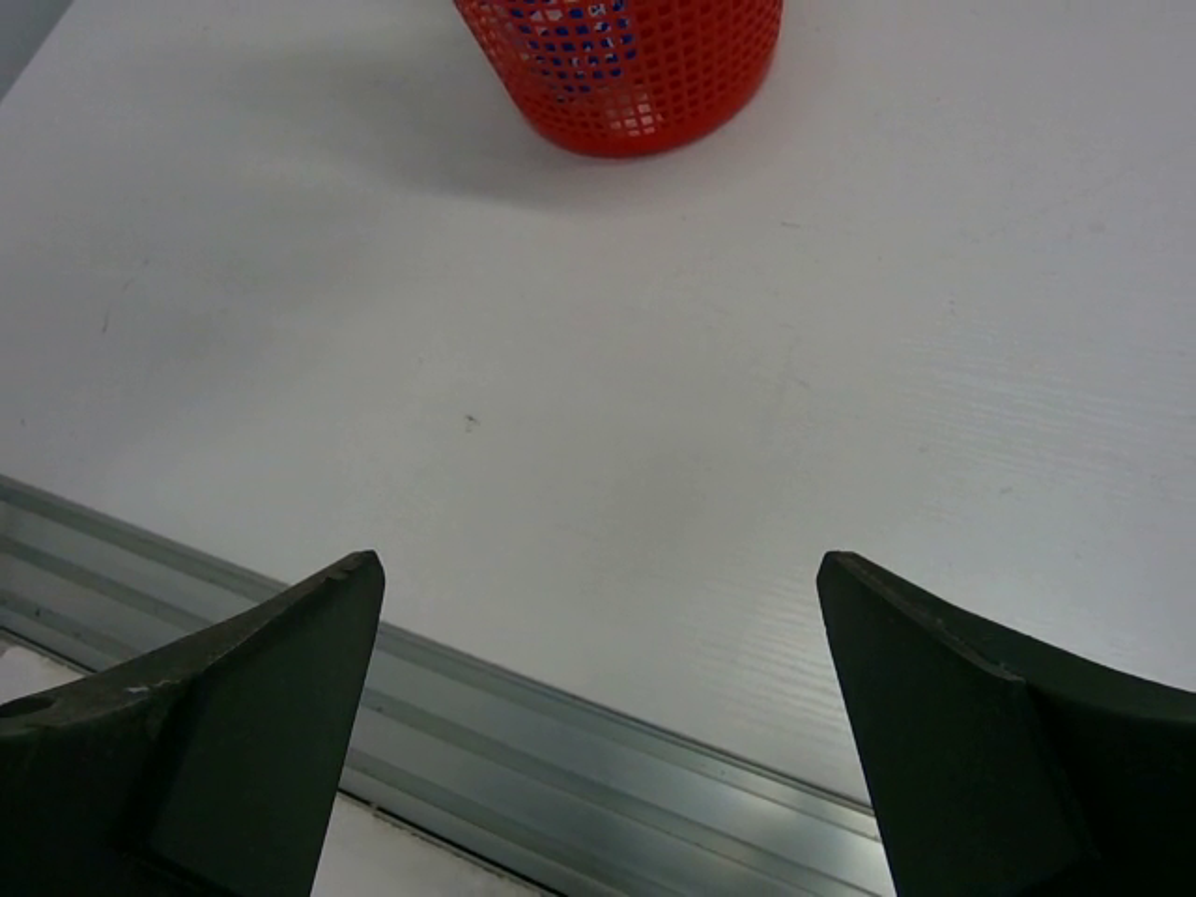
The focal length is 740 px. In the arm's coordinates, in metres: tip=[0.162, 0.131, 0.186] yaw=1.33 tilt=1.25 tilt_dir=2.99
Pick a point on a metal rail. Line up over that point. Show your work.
Metal rail: at (561, 748)
Spot straight below the gripper: (695, 679)
Offset right in the image ≈ -0.063 m
Offset up in the image ≈ -0.028 m
Image right, in the arm's axes = (cos(yaw), sin(yaw)) = (cos(1.33), sin(1.33)) = (0.238, 0.971)
Image up, in the arm's axes = (-sin(yaw), cos(yaw)) = (-0.971, 0.238)
Move = offset right × image right + offset up × image up = -0.063 × (0.238, 0.971) + (-0.028) × (-0.971, 0.238) = (0.012, -0.068) m
Target = tip + move = (0.162, 0.131) + (0.012, -0.068) = (0.174, 0.063) m
Length of the move = √(0.012² + (-0.068)²) = 0.069 m
Lined up to begin with (within 0.02 m)? 0.069 ≥ 0.02, so no
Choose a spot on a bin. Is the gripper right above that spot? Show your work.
Bin: at (626, 75)
Spot straight below the gripper: (695, 679)
Offset right in the image ≈ -0.009 m
Offset up in the image ≈ 0.302 m
Image right, in the arm's axes = (cos(yaw), sin(yaw)) = (cos(1.33), sin(1.33)) = (0.238, 0.971)
Image up, in the arm's axes = (-sin(yaw), cos(yaw)) = (-0.971, 0.238)
Move = offset right × image right + offset up × image up = -0.009 × (0.238, 0.971) + 0.302 × (-0.971, 0.238) = (-0.295, 0.063) m
Target = tip + move = (0.162, 0.131) + (-0.295, 0.063) = (-0.133, 0.194) m
Length of the move = √((-0.295)² + 0.063²) = 0.302 m
Lined up (within 0.02 m)? 0.302 ≥ 0.02, so no
